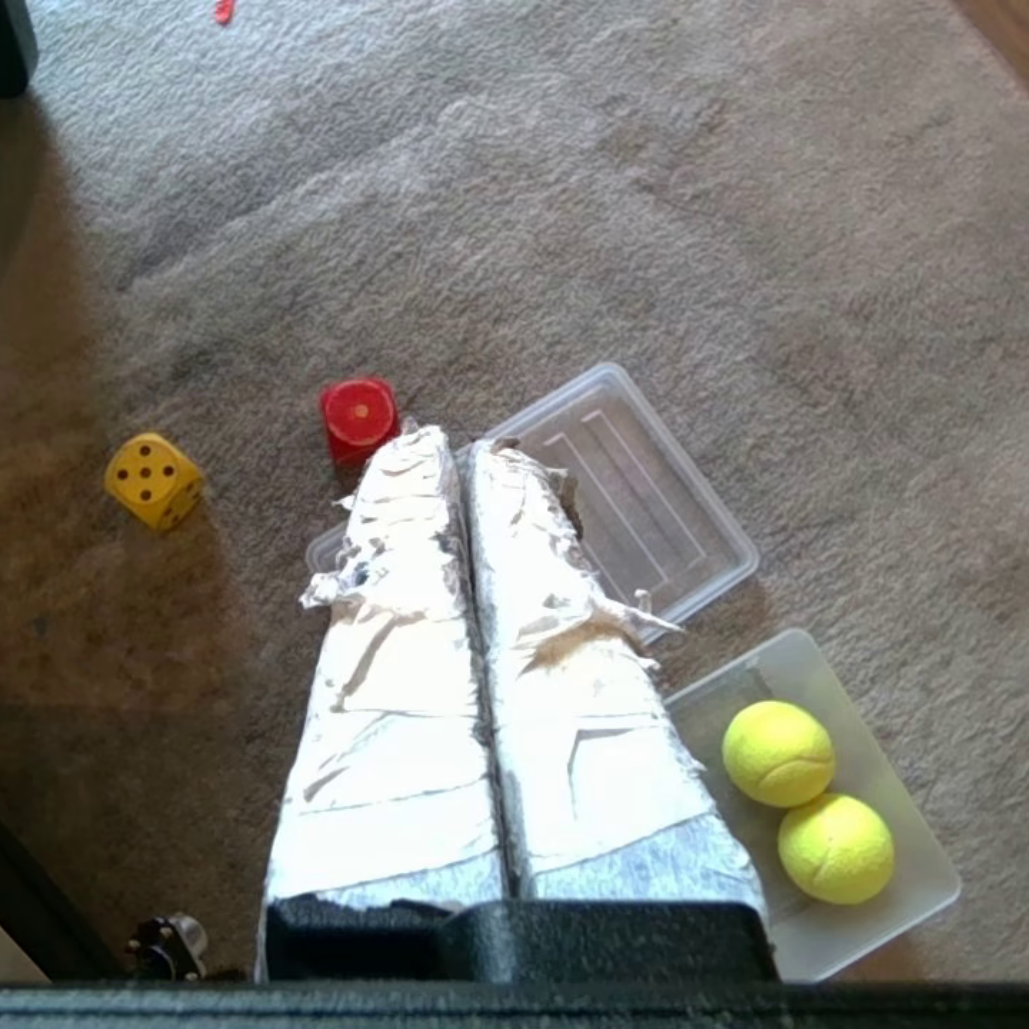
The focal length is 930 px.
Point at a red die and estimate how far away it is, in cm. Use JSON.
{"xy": [360, 418], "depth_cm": 62.6}
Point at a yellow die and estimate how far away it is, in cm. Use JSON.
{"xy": [155, 482], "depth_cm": 61.4}
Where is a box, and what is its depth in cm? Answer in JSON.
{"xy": [905, 886], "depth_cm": 55.6}
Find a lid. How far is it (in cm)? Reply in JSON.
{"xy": [663, 500], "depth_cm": 65.7}
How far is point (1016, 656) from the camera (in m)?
0.641
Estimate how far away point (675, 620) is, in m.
0.637
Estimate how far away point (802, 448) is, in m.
0.673
